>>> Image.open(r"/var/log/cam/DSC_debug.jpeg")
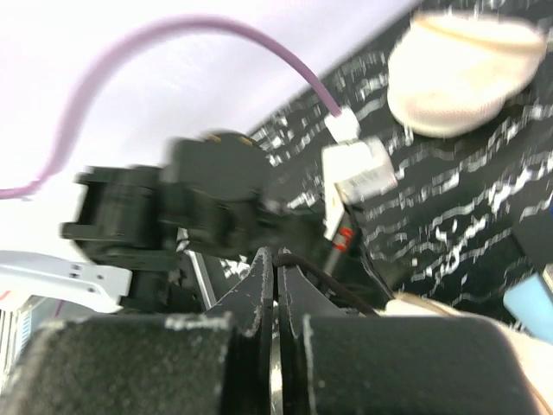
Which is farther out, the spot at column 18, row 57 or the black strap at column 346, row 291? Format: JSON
{"value": "spot at column 18, row 57"}

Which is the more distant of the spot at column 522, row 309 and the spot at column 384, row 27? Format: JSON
{"value": "spot at column 384, row 27"}

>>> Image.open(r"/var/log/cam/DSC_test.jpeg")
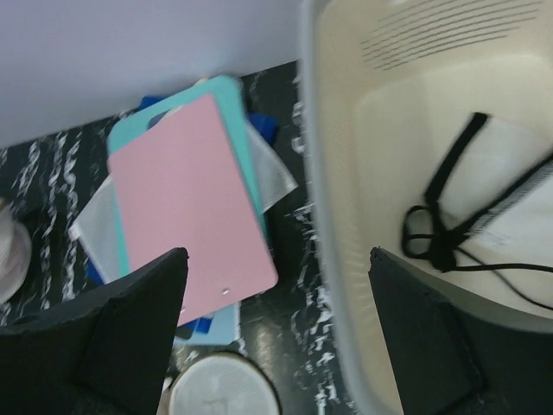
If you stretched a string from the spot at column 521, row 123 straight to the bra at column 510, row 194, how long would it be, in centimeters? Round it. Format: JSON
{"value_cm": 9}

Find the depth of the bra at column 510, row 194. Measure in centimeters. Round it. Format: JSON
{"value_cm": 35}

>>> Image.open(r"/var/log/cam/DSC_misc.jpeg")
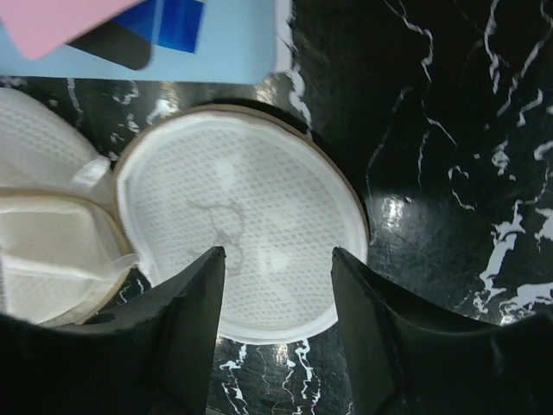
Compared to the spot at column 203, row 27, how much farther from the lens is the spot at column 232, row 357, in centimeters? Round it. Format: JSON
{"value_cm": 12}

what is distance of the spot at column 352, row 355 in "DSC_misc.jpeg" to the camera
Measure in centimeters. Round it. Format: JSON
{"value_cm": 11}

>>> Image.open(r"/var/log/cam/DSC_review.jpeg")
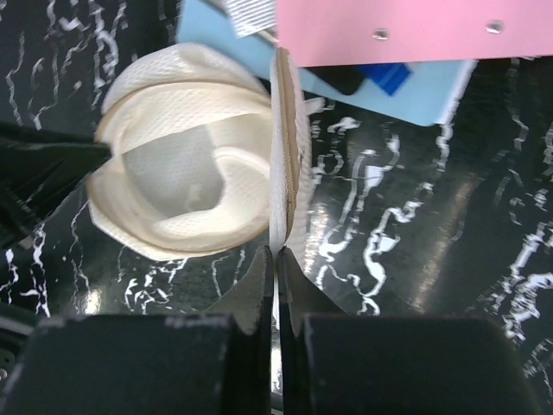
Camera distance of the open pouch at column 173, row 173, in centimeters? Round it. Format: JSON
{"value_cm": 30}

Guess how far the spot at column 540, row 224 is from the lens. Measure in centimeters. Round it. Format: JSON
{"value_cm": 28}

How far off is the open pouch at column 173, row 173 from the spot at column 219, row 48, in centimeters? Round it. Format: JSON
{"value_cm": 11}

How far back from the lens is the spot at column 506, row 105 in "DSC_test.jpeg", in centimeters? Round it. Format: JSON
{"value_cm": 38}

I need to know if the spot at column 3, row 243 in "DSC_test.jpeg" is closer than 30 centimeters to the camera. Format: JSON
{"value": false}

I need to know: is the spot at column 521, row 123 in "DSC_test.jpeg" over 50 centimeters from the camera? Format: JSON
{"value": false}

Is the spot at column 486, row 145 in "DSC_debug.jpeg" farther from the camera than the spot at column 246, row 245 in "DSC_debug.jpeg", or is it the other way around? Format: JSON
{"value": "spot at column 486, row 145 in \"DSC_debug.jpeg\""}

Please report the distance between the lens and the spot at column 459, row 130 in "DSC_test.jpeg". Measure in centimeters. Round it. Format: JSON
{"value_cm": 40}

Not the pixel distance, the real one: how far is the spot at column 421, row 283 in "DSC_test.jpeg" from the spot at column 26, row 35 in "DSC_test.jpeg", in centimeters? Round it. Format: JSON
{"value_cm": 54}

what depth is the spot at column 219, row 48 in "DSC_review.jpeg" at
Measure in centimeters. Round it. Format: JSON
{"value_cm": 27}

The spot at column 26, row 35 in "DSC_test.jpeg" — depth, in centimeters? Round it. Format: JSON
{"value_cm": 42}

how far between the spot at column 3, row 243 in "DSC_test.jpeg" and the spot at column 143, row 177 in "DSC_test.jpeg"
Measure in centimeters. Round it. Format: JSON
{"value_cm": 27}

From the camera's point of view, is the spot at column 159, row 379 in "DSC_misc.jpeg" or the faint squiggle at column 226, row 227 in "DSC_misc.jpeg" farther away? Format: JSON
{"value": "faint squiggle at column 226, row 227 in \"DSC_misc.jpeg\""}

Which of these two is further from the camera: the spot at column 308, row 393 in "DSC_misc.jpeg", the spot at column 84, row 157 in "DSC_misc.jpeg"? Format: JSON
{"value": "spot at column 308, row 393 in \"DSC_misc.jpeg\""}

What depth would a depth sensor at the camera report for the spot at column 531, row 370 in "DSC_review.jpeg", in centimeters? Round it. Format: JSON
{"value_cm": 31}

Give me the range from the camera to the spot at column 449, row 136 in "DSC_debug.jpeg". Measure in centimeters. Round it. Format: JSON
{"value_cm": 48}

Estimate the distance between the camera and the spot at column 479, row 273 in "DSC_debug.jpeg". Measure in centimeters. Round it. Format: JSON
{"value_cm": 39}

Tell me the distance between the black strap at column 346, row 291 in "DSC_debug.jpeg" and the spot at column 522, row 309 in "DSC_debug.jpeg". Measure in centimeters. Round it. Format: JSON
{"value_cm": 21}

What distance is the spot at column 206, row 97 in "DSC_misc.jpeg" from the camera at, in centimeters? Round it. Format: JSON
{"value_cm": 17}

